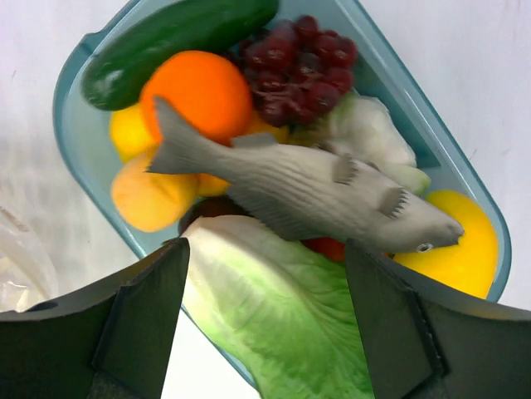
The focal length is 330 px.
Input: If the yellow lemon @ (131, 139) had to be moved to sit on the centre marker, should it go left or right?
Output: right
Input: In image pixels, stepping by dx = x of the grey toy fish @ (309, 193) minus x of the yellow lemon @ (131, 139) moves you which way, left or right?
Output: right
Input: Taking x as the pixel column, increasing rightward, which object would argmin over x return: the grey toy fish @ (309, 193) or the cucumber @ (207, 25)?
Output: the cucumber
